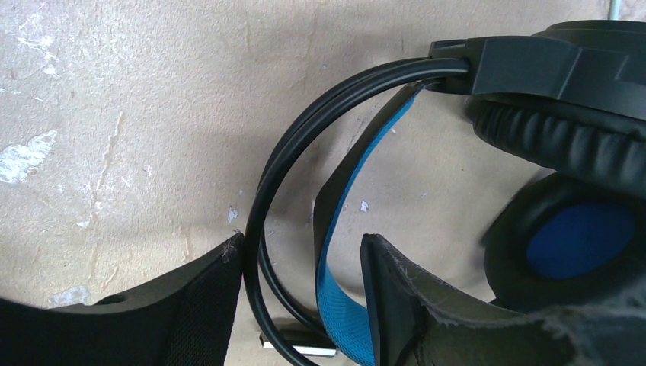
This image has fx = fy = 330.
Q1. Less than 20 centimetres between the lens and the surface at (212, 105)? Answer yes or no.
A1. Yes

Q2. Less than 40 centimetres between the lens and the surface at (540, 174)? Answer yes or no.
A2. Yes

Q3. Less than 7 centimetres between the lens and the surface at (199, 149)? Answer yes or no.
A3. No

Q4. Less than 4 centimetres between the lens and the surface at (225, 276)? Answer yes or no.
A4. No

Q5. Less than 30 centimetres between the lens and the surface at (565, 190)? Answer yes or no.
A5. Yes

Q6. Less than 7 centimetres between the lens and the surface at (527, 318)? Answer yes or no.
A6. Yes

